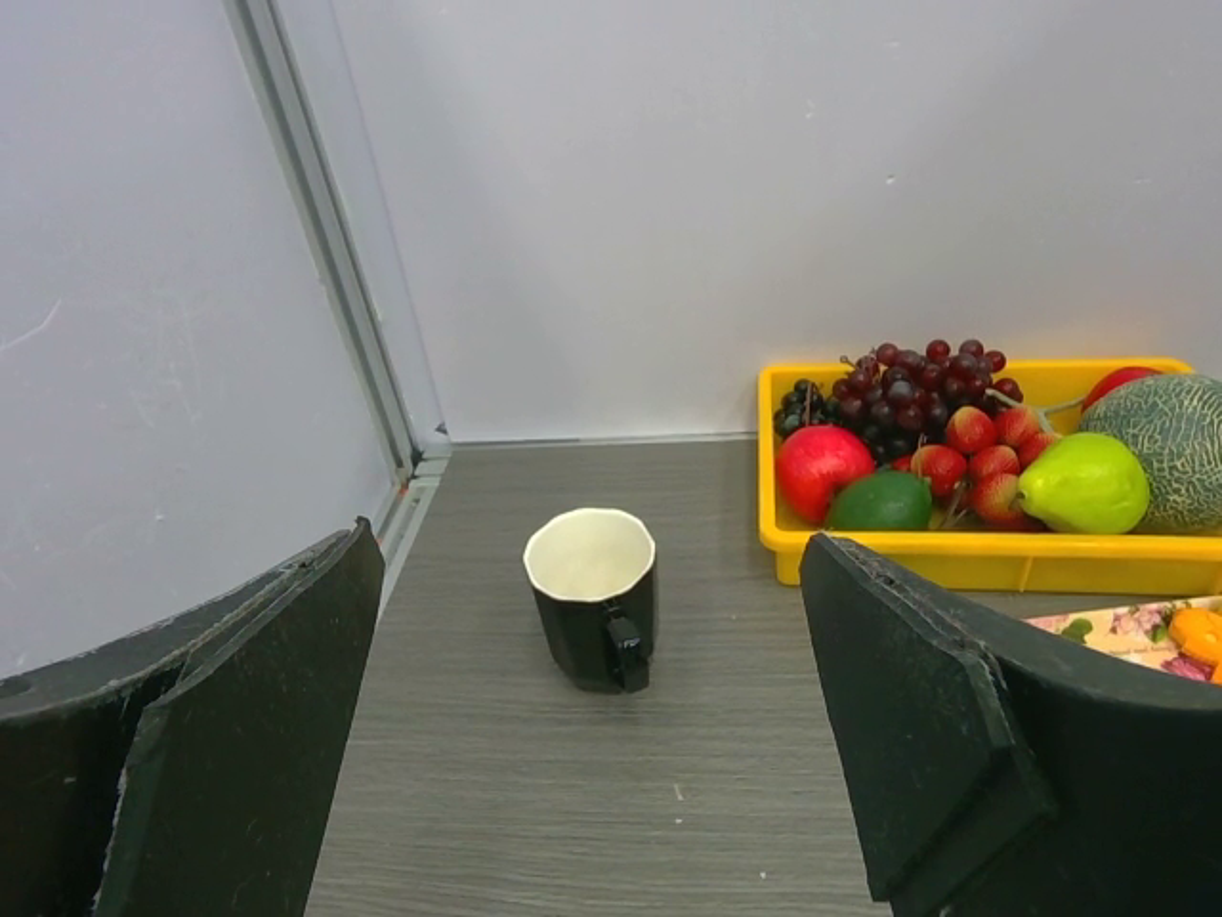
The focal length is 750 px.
Need depth of the black cup from the camera.
51.3 cm
How wide is the black cup, so I know how far to open the claw?
7.4 cm
How long would the black cup be if I held it up to a ruler?
12.0 cm
